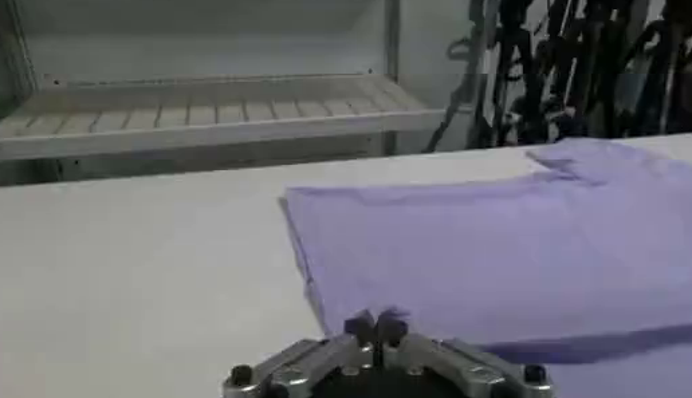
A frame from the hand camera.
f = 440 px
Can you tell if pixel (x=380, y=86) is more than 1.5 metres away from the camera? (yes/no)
No
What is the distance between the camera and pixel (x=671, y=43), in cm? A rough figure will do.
~124 centimetres
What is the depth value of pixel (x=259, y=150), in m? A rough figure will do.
~1.24 metres
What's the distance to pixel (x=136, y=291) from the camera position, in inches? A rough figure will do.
~13 inches
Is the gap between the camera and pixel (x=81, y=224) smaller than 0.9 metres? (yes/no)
Yes
